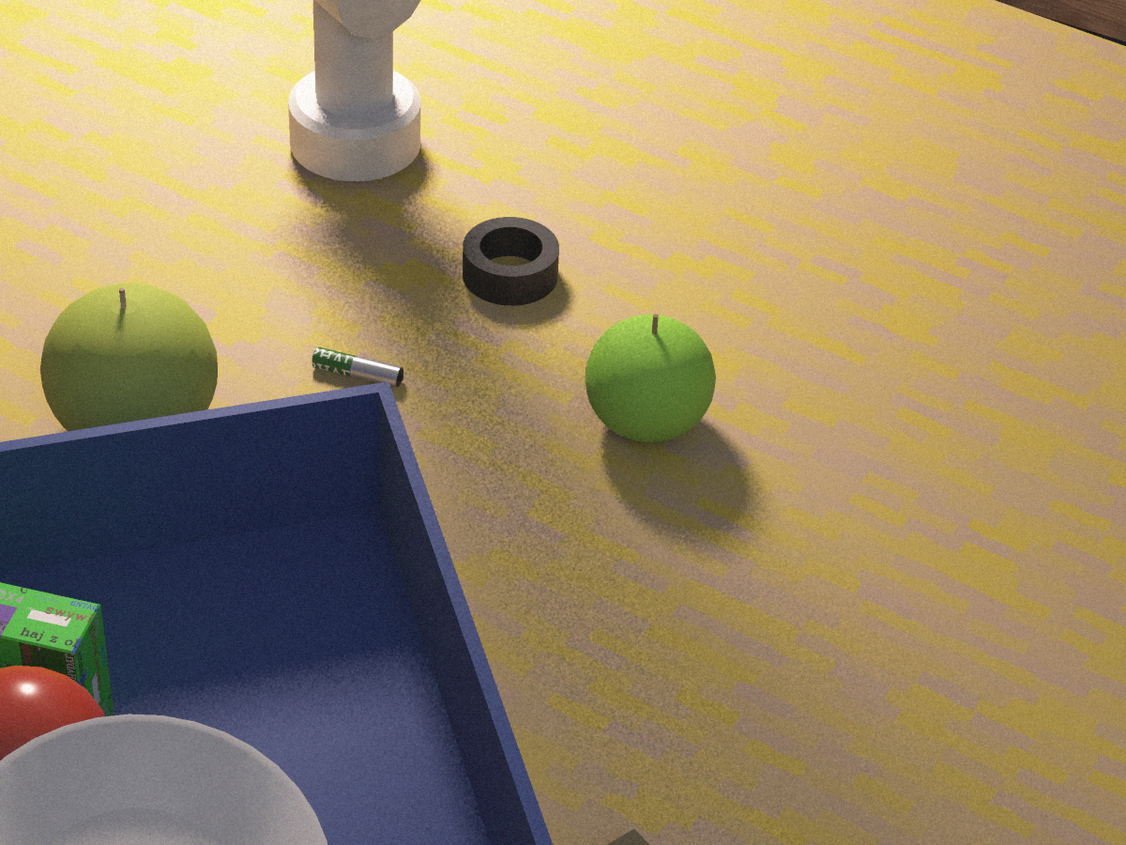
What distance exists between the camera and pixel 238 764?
3.061 feet

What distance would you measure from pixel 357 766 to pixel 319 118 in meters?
0.417

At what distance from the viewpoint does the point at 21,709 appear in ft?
3.044

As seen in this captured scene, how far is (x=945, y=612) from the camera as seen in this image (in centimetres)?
110.0

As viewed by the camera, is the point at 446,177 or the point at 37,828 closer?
the point at 37,828

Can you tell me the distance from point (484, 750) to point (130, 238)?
42.5 cm

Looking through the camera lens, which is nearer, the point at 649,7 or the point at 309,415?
the point at 309,415

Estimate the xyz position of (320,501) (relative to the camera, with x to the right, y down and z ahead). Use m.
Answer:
(-0.110, 0.036, 1.115)

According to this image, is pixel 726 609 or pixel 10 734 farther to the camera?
pixel 726 609

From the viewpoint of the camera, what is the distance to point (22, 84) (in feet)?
4.504

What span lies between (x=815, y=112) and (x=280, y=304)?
340 mm

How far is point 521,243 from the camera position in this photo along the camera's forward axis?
1270mm

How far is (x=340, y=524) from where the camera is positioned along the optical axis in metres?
1.121

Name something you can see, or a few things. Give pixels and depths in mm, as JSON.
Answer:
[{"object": "battery", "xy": [357, 366], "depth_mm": 1194}]

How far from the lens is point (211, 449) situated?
107.6 cm

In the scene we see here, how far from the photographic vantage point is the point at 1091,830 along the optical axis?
1012 mm

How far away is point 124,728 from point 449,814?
14.4 centimetres

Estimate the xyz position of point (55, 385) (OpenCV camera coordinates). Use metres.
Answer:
(-0.229, -0.017, 1.115)
